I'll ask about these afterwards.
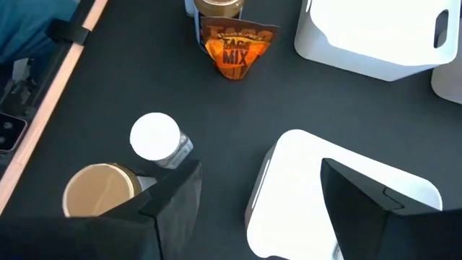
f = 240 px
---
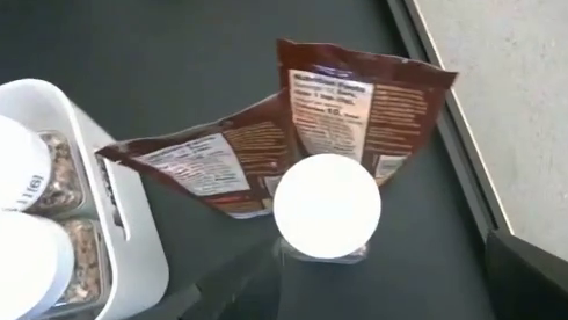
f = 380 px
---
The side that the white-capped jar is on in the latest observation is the left.
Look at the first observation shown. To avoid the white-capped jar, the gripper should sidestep right.
